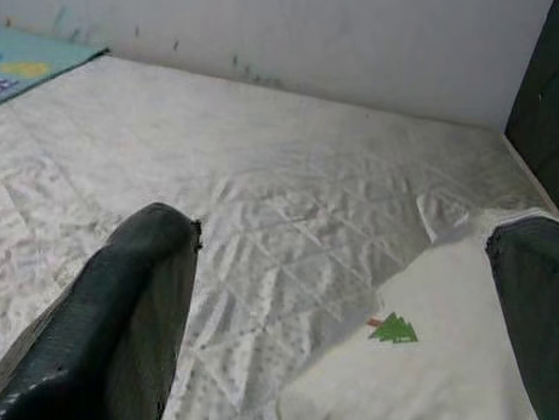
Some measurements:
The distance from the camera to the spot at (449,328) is 0.463 m.
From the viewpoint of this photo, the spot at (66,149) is 0.991 m away.
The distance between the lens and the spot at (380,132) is 1.305 m.
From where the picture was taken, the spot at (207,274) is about 0.721 m away.
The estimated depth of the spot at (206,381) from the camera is 0.562 m.
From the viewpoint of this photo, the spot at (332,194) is 0.980 m away.
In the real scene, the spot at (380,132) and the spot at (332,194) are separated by 0.403 m, point to point.
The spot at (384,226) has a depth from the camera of 0.907 m.
